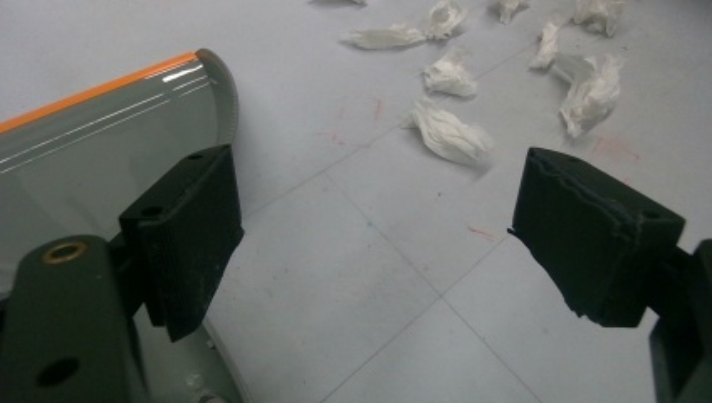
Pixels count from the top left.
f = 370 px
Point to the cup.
I can't tell, because I don't see any cup.

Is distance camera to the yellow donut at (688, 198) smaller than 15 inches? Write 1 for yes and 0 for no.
This photo doesn't show any yellow donut.

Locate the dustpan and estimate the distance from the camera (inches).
(99, 143), 8.3 inches

